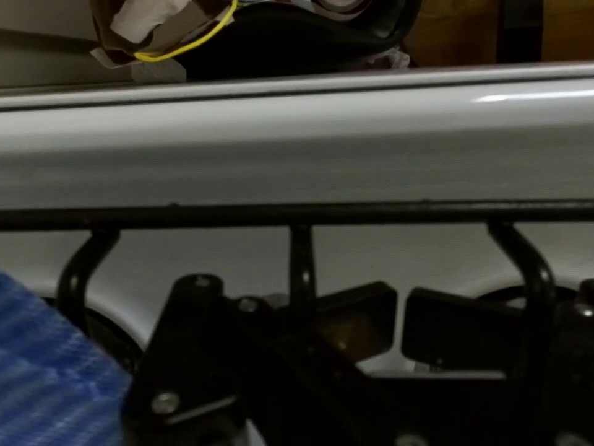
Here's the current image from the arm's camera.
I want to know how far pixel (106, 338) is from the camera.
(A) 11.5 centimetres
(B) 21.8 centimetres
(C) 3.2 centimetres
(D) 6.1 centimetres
B
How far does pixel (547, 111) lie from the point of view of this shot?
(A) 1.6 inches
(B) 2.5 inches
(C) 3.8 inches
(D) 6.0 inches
D
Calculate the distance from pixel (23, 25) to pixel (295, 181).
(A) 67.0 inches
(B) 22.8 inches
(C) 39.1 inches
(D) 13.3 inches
B
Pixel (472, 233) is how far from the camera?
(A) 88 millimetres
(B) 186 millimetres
B
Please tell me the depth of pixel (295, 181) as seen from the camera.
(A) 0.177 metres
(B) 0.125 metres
A
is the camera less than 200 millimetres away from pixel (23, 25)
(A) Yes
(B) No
B
